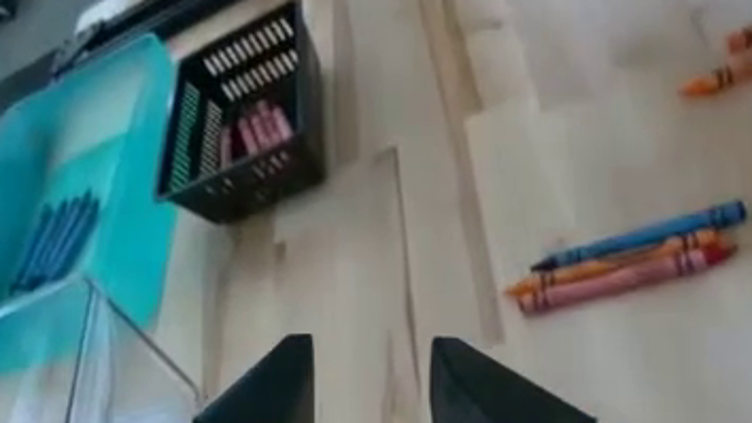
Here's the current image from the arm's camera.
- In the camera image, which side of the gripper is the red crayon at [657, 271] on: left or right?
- Right
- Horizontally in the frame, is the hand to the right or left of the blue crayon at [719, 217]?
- Left
